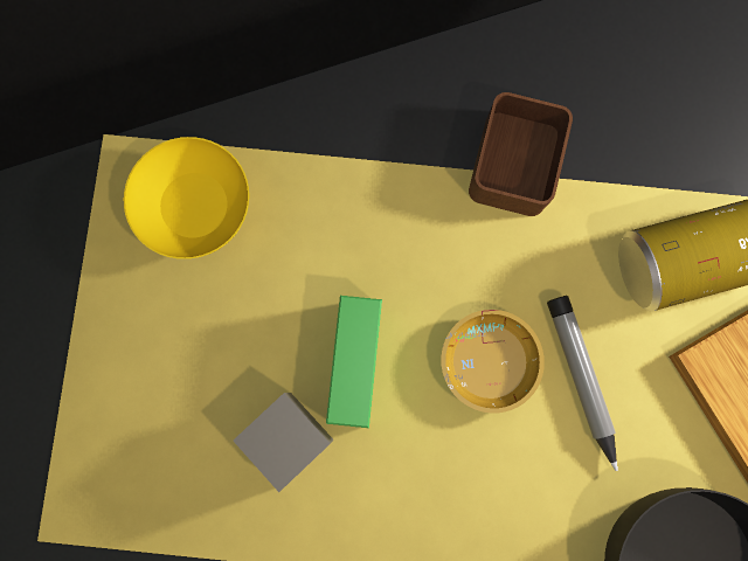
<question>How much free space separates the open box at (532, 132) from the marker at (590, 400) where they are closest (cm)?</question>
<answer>7.2 cm</answer>
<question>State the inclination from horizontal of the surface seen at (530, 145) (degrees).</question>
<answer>0°</answer>
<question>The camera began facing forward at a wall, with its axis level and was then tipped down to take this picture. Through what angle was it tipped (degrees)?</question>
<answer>81°</answer>
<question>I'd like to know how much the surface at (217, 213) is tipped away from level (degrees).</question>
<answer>1°</answer>
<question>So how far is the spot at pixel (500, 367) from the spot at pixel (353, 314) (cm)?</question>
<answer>13.3 cm</answer>
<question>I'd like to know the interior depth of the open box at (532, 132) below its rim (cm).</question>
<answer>3.8 cm</answer>
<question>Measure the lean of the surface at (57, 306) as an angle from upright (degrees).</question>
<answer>90°</answer>
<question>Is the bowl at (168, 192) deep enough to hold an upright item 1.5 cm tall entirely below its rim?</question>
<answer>yes</answer>
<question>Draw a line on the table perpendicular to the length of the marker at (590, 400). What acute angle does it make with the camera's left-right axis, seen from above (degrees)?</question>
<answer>19°</answer>
